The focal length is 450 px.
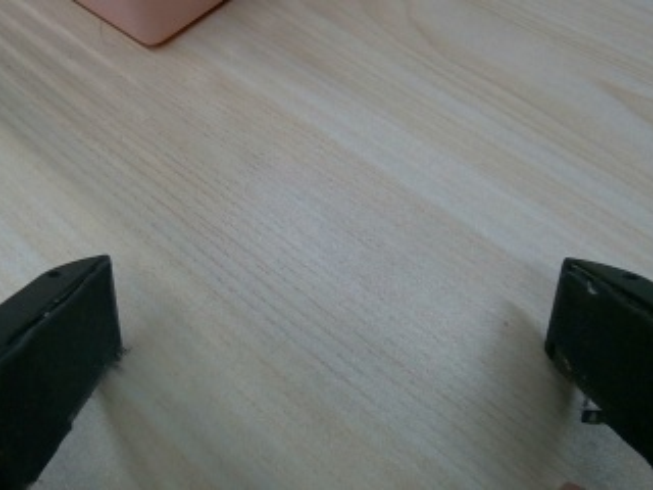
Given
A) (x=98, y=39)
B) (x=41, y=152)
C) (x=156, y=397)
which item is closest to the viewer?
(x=156, y=397)

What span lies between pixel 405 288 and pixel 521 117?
67mm

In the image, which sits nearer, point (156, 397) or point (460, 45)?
point (156, 397)

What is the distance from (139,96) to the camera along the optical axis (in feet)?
0.42

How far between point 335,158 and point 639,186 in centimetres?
8.2

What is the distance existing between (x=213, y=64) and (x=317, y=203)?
0.198 ft

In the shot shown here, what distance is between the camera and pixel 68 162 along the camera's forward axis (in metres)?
0.12

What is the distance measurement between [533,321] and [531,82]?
0.08 metres

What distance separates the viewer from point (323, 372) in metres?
0.10

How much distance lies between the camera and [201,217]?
0.366 feet

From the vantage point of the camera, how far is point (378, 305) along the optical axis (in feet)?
0.34

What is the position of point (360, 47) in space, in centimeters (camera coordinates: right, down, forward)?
(1.1, -6.4, 14.4)

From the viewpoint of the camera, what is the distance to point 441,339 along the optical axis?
0.10 m

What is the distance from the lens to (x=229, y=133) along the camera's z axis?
125 millimetres

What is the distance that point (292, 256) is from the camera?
108 mm

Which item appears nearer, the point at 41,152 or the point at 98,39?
the point at 41,152

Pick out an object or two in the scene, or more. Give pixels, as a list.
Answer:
- basket [152,17]

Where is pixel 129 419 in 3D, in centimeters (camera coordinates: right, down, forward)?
(-4.1, 3.6, 8.9)
